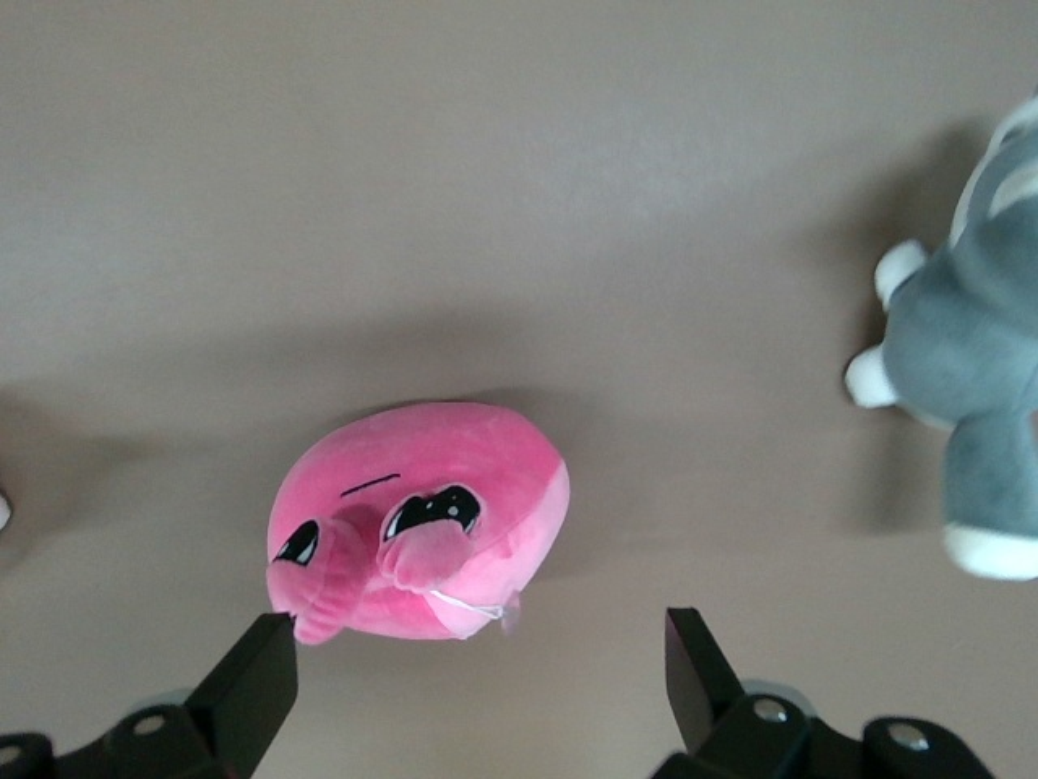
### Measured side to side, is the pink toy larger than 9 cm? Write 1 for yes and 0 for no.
1

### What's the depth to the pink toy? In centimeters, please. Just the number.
28.7

